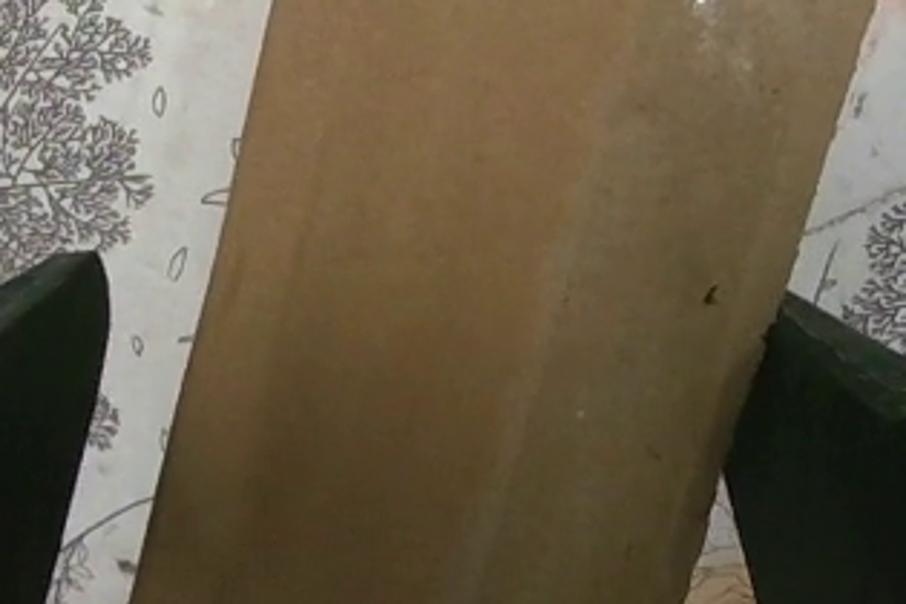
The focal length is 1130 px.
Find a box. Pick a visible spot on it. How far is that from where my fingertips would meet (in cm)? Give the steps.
Where the fingertips would meet: at (401, 285), depth ≈ 14.9 cm
Box: at (553, 81), depth ≈ 11.7 cm
Ahead = object depth − fingertip depth = 11.7 − 14.9 = -3.2 cm
Right of the fingertips ≈ 1.6 cm
Down from the fingertips ≈ -2.5 cm
Total distance = √(ahead² + right² + down²) = √((-3.2)² + 1.6² + (-2.5)²) = 4.4 cm
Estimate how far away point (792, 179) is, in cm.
11.6
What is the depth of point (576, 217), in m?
0.118
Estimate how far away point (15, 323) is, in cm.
11.7
